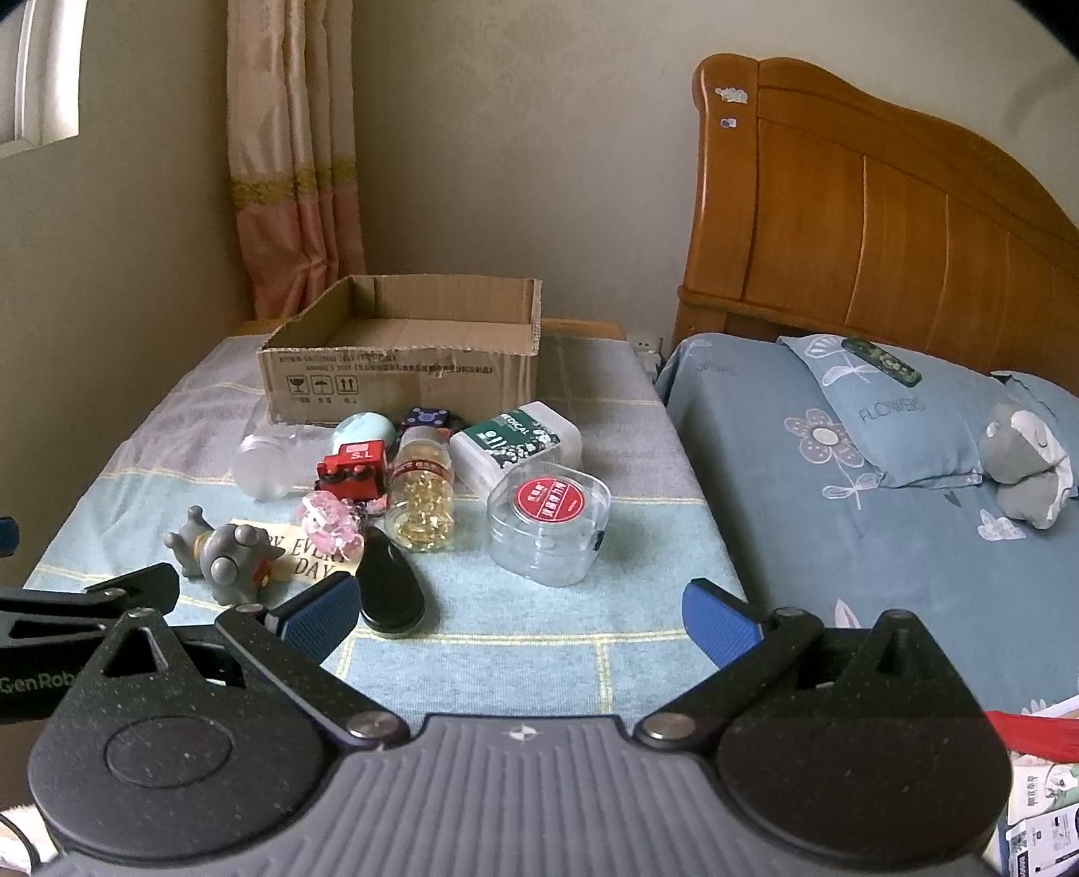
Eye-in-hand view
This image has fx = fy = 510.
Prompt: Considering only the image's vertical axis, to reach the red label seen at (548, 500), which way does the wooden headboard seen at (848, 211) need to move?
Response: down

Prompt: Left or right: which way does the wooden headboard seen at (848, 211) travel to reach the grey figurine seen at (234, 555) in this shot?
Response: left

Prompt: Imagine someone sliding the wooden headboard seen at (848, 211) over to the red label. Right or left, in the image?
Response: left

Prompt: The red toy car doesn't move. Which way, right or left, does the wooden headboard seen at (848, 211) need to travel in the image to reach it?
Response: left

Prompt: Measured from the wooden headboard seen at (848, 211), is the grey figurine up or down in the camera frame?
Response: down

Prompt: I'm curious, is the red label wider than 2.4 centimetres? Reply YES or NO.
Response: YES

Prompt: If the wooden headboard seen at (848, 211) were pushed to the red toy car, would it move closer to the viewer or farther from the viewer?
Response: closer

Prompt: Thinking about the red label, would the wooden headboard seen at (848, 211) need to go farther away from the camera or closer to the camera to end up in the same spot?
Response: closer

